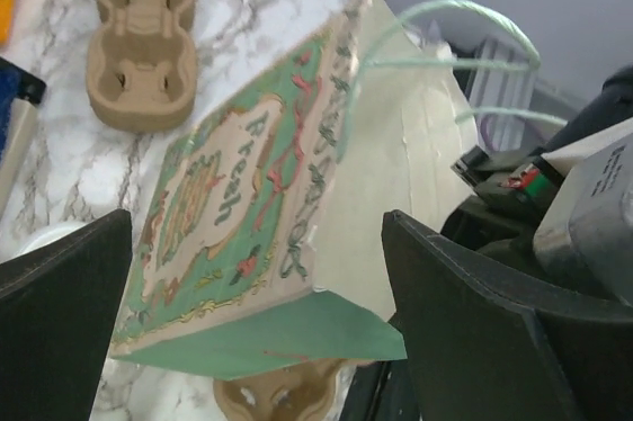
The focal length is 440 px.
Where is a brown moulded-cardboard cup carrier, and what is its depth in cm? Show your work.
Position in the image: (141, 55)
Endpoints: (94, 34), (188, 34)
Span in the image = 188 - 94 = 94 px
True span ≈ 9.3 cm
Depth = focal length * true span / span in the image = 440 * 9.3 / 94 = 43.5 cm
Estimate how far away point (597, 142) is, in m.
0.148
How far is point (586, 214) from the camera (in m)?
0.112
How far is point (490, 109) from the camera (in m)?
0.594
